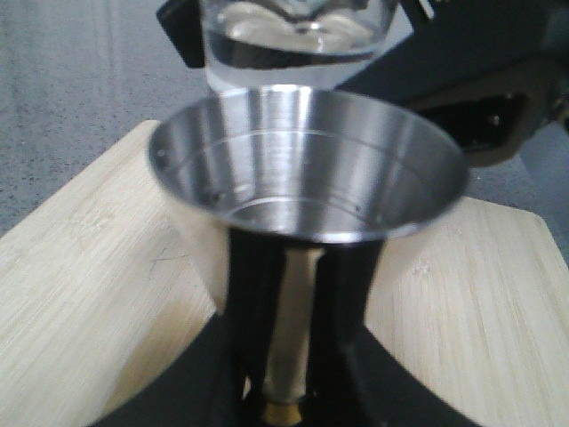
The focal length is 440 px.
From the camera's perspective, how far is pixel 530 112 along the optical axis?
0.091 metres

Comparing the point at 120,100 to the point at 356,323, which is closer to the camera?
the point at 356,323

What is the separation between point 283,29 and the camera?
0.370 feet

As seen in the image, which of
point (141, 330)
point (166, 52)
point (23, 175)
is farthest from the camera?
point (166, 52)

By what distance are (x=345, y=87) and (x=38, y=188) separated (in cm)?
22.4

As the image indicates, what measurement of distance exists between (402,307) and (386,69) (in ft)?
0.455

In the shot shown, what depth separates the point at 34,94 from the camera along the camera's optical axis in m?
0.347

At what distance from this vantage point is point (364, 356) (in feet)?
0.271

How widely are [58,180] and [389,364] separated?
0.242 m

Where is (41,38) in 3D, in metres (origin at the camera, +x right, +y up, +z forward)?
(-0.246, 0.159, 0.448)

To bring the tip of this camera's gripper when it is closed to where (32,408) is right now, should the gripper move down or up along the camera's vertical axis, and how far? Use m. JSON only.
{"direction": "down", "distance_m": 0.033}

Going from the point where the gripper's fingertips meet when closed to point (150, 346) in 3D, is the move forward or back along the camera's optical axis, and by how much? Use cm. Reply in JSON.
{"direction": "forward", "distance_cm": 4.6}

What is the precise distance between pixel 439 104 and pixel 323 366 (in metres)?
0.054

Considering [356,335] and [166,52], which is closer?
[356,335]

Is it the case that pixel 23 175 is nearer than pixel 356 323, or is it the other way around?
pixel 356 323

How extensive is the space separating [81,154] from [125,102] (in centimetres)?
8.8

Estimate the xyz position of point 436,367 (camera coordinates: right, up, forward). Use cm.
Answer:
(6.0, -6.8, 17.6)

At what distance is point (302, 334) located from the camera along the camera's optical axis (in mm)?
65

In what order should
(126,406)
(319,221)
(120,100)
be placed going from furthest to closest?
(120,100)
(319,221)
(126,406)

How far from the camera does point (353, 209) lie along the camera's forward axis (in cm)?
8.2

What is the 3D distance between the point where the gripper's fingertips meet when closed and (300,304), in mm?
61

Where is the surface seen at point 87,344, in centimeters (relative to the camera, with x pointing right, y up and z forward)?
(-7.1, -5.3, 15.8)

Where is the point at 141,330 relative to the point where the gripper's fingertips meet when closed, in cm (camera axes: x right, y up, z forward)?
(-5.4, -1.8, 5.1)

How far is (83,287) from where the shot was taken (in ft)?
0.584

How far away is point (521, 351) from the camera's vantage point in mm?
190

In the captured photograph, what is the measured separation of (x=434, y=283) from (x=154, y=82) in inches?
12.17

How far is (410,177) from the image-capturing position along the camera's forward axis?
0.074m
